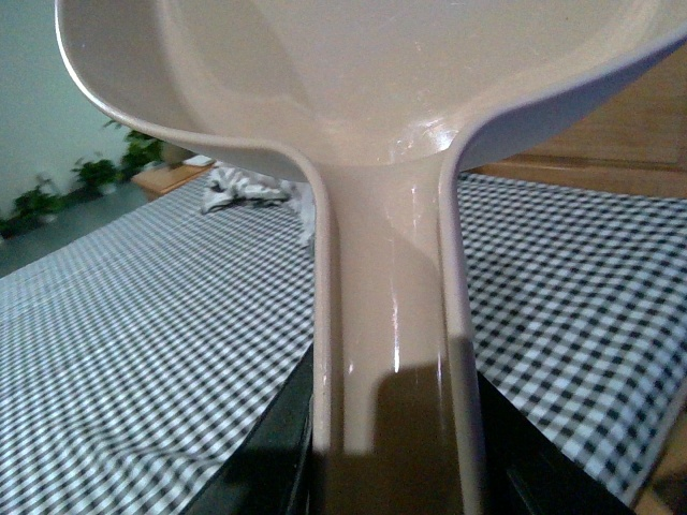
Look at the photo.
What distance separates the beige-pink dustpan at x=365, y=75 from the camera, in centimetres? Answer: 17.0
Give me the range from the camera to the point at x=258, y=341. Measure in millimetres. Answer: 616
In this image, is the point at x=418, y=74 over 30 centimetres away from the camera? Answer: nope
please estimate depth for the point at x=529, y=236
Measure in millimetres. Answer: 656
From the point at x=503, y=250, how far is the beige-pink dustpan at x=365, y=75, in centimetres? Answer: 53.1
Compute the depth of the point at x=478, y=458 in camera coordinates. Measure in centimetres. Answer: 6.8
